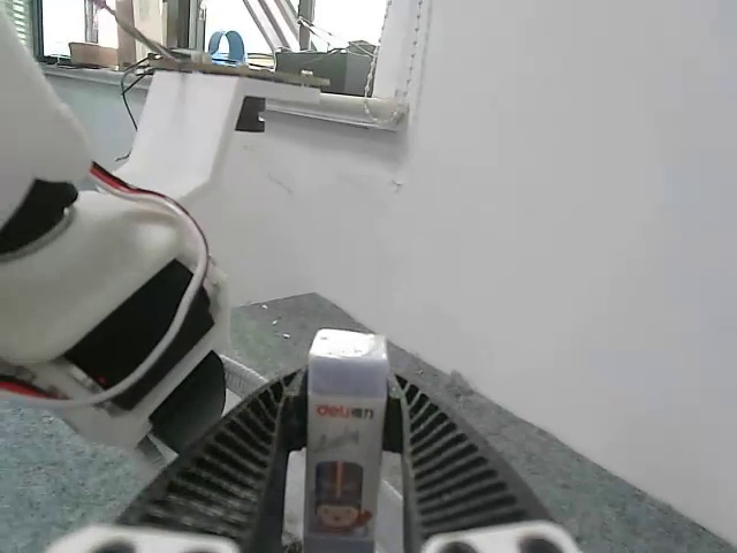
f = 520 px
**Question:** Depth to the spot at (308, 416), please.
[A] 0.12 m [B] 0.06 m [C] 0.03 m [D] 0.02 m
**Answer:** [A] 0.12 m

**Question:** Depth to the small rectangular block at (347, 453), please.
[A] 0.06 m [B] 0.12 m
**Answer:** [B] 0.12 m

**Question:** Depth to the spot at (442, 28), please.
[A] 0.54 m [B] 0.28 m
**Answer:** [A] 0.54 m

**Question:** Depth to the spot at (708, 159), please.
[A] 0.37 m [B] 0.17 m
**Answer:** [A] 0.37 m

